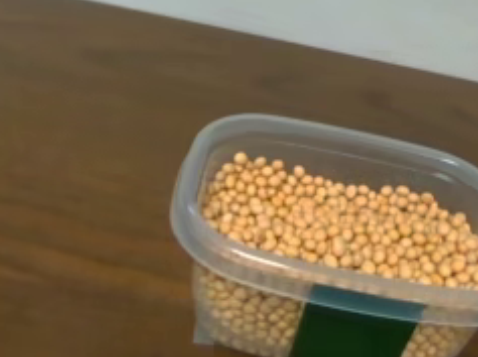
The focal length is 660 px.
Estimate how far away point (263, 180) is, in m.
0.324
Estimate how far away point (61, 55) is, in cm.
51.1
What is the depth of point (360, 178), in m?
0.347
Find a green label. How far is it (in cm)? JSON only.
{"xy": [349, 343], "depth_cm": 27.7}
